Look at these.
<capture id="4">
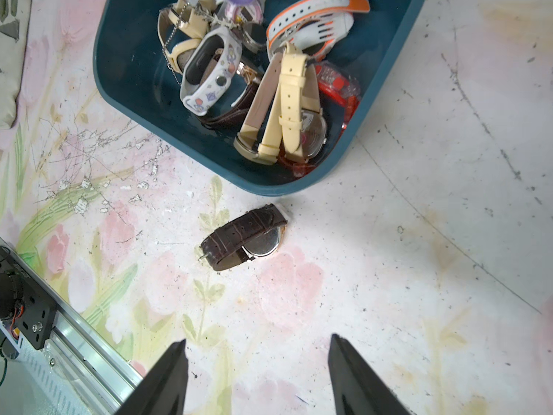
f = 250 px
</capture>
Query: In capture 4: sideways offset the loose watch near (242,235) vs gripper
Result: left: 0.011 m
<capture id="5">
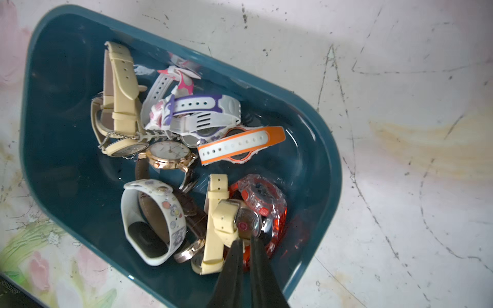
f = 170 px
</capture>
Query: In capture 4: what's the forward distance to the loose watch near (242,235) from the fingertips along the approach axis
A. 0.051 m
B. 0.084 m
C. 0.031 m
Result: B
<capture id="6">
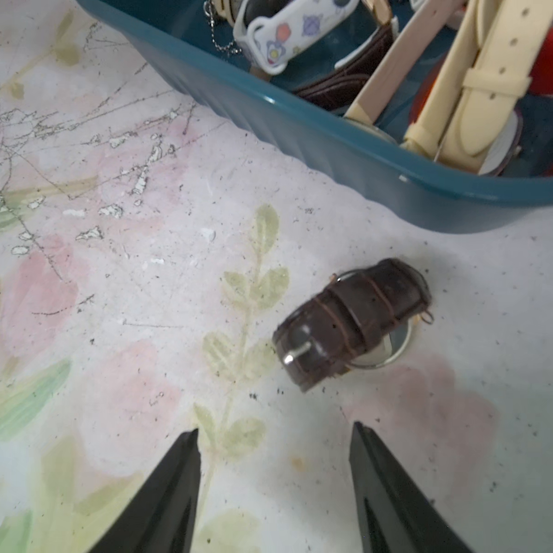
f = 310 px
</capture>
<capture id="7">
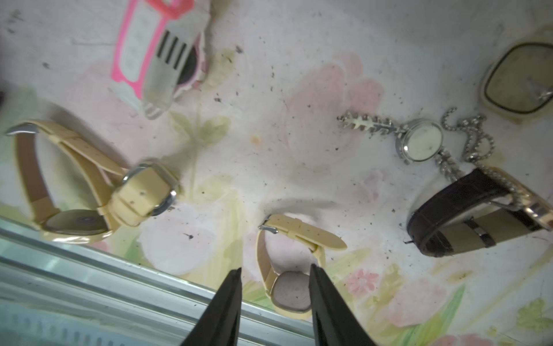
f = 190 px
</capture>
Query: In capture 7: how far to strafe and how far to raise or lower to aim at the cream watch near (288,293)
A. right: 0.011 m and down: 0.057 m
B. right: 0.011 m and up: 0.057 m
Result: A
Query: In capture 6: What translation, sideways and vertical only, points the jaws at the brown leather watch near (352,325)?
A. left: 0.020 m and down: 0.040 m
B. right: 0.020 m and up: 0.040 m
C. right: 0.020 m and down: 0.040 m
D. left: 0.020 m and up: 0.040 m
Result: B
